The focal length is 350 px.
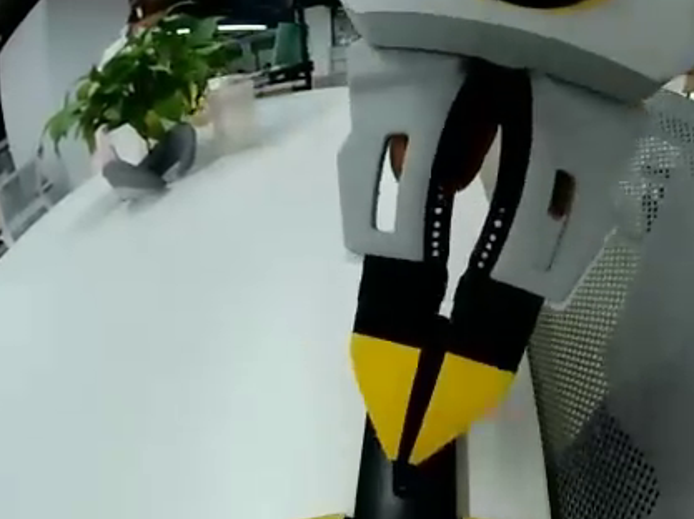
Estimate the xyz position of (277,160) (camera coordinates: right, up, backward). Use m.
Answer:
(-0.105, 0.149, -0.502)

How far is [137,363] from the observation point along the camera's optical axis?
7.88 inches

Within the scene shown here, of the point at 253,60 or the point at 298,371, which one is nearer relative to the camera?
the point at 298,371

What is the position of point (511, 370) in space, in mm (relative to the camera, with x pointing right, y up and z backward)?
(46, -30, -86)

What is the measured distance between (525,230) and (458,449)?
0.10 meters

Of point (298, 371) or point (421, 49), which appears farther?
point (298, 371)

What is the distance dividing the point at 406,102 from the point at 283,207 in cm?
27.9

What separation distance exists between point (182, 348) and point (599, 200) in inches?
8.91

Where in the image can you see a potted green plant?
[150,82]

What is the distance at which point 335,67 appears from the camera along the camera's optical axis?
16.625ft

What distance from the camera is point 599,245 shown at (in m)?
0.08

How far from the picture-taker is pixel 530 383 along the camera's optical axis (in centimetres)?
14.7

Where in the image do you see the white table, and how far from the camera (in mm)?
(142, 415), 166 mm

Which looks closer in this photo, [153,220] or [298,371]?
[298,371]

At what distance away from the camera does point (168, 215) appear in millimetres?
404

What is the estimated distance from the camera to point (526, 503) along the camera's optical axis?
0.329ft

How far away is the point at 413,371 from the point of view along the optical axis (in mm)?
93

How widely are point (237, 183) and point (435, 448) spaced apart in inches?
16.46

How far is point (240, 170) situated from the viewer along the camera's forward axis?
49.4cm
